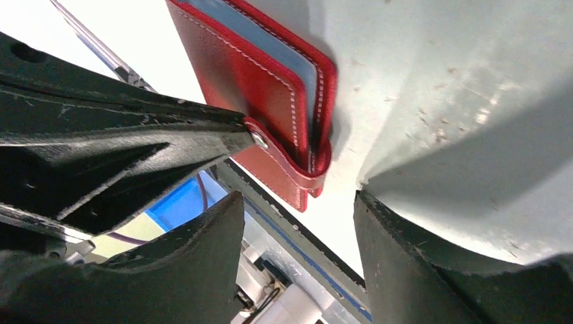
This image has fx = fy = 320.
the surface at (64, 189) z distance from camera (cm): 13
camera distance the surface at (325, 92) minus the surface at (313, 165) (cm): -3
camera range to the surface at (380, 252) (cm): 10
